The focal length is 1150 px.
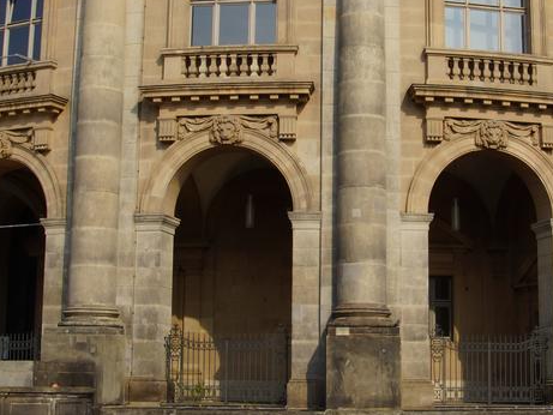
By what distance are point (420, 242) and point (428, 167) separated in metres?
1.40

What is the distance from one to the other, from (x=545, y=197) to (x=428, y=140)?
2.57 metres

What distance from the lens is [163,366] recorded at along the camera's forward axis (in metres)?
21.1

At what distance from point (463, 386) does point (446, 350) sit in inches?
73.9

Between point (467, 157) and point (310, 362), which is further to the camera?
point (467, 157)

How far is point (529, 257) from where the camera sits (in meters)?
24.9

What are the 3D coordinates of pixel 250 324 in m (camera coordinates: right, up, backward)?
(-0.54, -2.44, -24.23)

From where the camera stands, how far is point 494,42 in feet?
72.4

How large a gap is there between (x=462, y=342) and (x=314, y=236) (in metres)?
4.79

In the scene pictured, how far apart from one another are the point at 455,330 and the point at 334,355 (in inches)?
234

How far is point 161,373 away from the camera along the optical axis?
21126mm

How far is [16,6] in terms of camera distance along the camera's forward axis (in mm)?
24210

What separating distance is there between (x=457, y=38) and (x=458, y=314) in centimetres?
640

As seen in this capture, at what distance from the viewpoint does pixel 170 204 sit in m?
21.7

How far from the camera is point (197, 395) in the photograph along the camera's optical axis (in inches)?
849

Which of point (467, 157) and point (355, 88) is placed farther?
point (467, 157)

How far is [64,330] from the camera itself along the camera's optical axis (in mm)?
20718

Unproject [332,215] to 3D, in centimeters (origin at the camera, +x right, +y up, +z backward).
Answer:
(101, -14, -2052)

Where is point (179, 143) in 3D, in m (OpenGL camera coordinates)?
(-1.78, 1.19, -21.42)

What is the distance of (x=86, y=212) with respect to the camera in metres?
21.0
